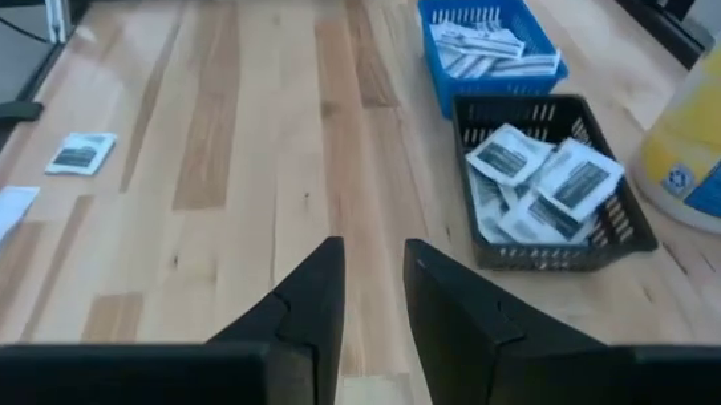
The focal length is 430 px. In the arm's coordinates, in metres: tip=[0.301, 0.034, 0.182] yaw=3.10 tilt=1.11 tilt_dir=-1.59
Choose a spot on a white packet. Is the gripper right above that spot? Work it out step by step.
White packet: at (579, 181)
Spot straight below the gripper: below the picture
Gap right in the picture: about 0.161 m
Gap up in the picture: about 0.155 m
Picture right, in the arm's axes = (cos(yaw), sin(yaw)) = (cos(3.10), sin(3.10)) = (-0.999, 0.042)
Picture up, in the arm's axes = (-sin(yaw), cos(yaw)) = (-0.042, -0.999)
Move = gap right * picture right + gap up * picture up = 0.161 * (-0.999, 0.042) + 0.155 * (-0.042, -0.999) = (-0.167, -0.148) m
New position = tip + move = (0.301, 0.034) + (-0.167, -0.148) = (0.134, -0.114) m
Distance to move = sqrt((-0.167)^2 + (-0.148)^2) = 0.223 m
Lined up (within 0.02 m)? 0.223 >= 0.02, so no
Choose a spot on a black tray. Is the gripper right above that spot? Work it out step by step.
Black tray: at (553, 117)
Spot straight below the gripper: below the picture
Gap right in the picture: about 0.168 m
Gap up in the picture: about 0.232 m
Picture right, in the arm's axes = (cos(yaw), sin(yaw)) = (cos(3.10), sin(3.10)) = (-0.999, 0.042)
Picture up, in the arm's axes = (-sin(yaw), cos(yaw)) = (-0.042, -0.999)
Move = gap right * picture right + gap up * picture up = 0.168 * (-0.999, 0.042) + 0.232 * (-0.042, -0.999) = (-0.178, -0.225) m
New position = tip + move = (0.301, 0.034) + (-0.178, -0.225) = (0.123, -0.191) m
Distance to move = sqrt((-0.178)^2 + (-0.225)^2) = 0.287 m
Lined up (within 0.02 m)? 0.287 >= 0.02, so no
